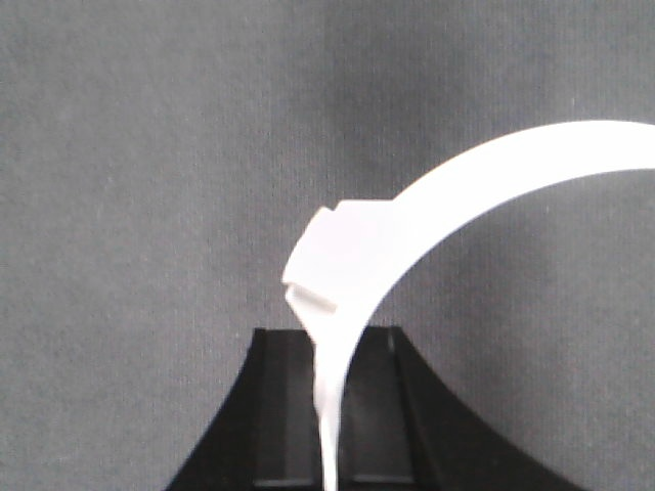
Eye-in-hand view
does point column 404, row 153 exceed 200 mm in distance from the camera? Yep
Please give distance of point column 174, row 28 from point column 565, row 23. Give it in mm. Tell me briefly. Best guess: 198 mm.
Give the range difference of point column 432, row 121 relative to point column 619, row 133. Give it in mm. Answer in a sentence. It's 154 mm deeper.
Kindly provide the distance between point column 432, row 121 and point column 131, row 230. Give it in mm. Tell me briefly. Close to 171 mm.
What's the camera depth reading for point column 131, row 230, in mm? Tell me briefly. Looks like 282 mm.
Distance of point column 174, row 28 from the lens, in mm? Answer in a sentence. It's roughly 277 mm from the lens.
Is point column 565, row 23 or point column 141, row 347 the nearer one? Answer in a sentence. It looks like point column 565, row 23 is nearer.
